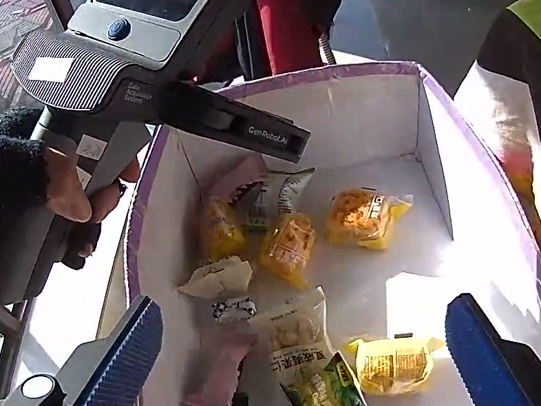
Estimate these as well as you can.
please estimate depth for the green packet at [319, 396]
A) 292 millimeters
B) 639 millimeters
A)
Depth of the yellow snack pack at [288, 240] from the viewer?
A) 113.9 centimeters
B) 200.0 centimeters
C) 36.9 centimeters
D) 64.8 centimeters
C)
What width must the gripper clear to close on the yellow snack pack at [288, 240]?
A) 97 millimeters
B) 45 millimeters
B)
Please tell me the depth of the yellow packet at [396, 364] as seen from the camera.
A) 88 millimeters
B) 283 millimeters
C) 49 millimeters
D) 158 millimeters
B)
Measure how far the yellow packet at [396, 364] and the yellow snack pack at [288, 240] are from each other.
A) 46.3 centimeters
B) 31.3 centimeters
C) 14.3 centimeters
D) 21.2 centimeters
C)
